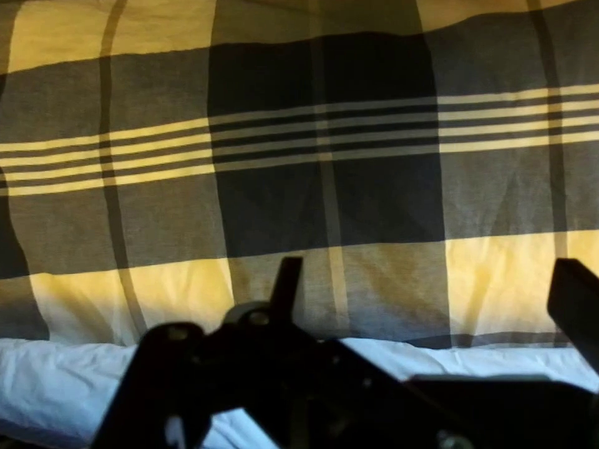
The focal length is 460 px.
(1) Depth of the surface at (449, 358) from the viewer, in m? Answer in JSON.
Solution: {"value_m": 0.298}
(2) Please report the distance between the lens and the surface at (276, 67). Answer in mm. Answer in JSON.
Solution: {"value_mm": 326}
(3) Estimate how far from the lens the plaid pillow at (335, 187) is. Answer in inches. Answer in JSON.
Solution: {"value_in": 12.4}
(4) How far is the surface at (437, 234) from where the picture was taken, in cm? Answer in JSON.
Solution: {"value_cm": 31.1}
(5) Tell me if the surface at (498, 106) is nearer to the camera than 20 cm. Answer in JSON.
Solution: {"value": false}
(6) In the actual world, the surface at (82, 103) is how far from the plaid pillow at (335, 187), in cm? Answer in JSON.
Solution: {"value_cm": 19.4}
